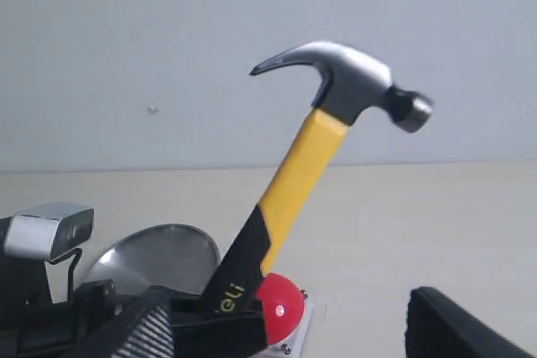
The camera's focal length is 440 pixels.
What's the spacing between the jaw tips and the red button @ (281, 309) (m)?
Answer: 0.367 m.
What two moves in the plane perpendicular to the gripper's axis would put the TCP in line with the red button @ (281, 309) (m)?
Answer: 0.003 m to the left and 0.205 m down.
